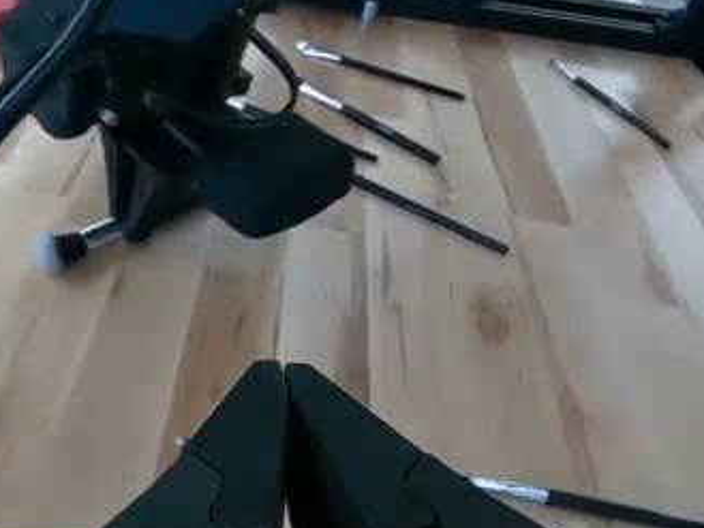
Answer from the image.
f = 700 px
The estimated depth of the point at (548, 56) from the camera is 0.668 meters.
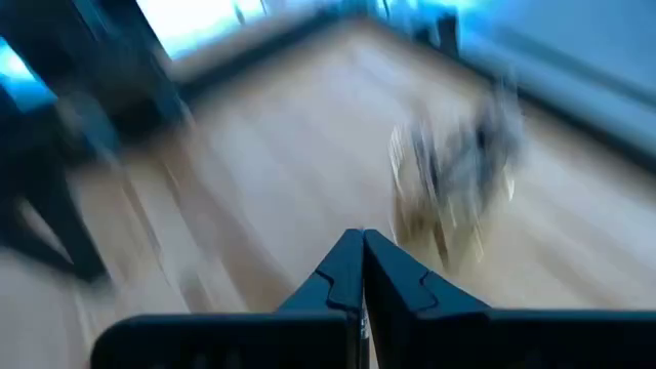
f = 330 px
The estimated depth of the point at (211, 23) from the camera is 0.518 meters.
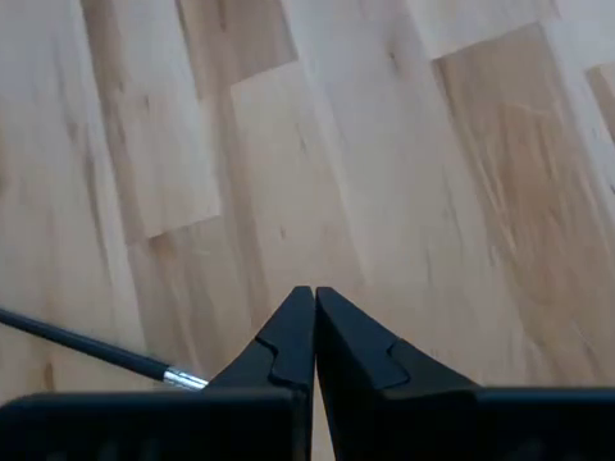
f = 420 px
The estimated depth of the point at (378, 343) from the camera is 0.074 meters.
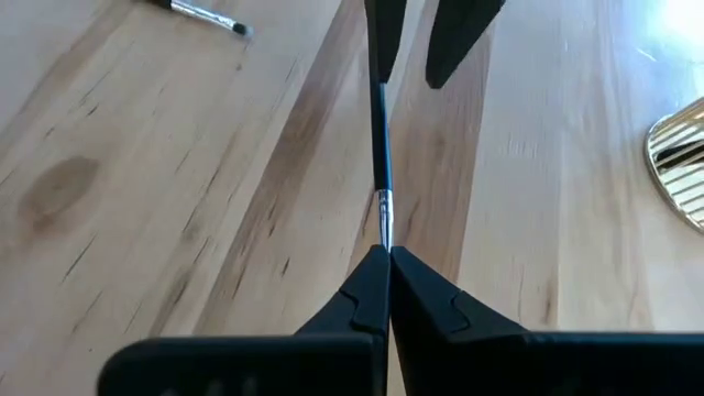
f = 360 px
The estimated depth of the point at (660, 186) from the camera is 0.181 meters.
